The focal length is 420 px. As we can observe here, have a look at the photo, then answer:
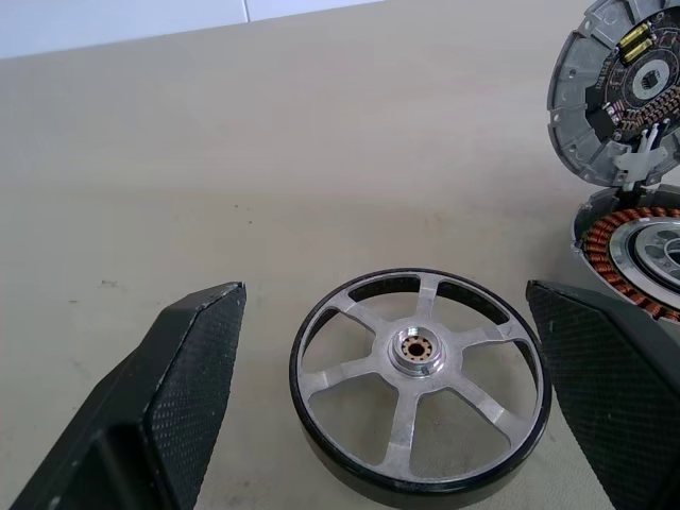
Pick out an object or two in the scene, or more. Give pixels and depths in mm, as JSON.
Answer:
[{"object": "spoked rotor", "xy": [417, 352], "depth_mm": 139}]

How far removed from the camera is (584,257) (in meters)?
0.175

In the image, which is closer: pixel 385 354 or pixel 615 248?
pixel 385 354

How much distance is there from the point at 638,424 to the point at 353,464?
2.87 inches

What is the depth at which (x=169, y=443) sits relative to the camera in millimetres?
62

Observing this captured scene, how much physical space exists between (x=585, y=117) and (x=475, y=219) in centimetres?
6.9

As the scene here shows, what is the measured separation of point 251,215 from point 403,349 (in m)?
0.134

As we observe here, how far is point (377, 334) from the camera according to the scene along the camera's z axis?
0.143 metres

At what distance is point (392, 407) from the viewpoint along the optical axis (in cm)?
14.9

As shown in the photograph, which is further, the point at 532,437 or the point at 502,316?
the point at 502,316

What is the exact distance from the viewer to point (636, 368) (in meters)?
0.065

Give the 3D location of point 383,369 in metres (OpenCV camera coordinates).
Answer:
(0.014, 0.036, 0.134)

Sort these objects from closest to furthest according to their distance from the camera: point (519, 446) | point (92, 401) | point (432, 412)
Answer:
point (92, 401)
point (519, 446)
point (432, 412)

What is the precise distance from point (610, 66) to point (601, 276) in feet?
0.278

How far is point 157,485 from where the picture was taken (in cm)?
6.0

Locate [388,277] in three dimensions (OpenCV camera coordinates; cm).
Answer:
(1.9, 0.8, 16.3)

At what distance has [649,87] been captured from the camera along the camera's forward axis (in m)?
0.170

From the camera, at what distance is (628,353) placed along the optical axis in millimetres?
67
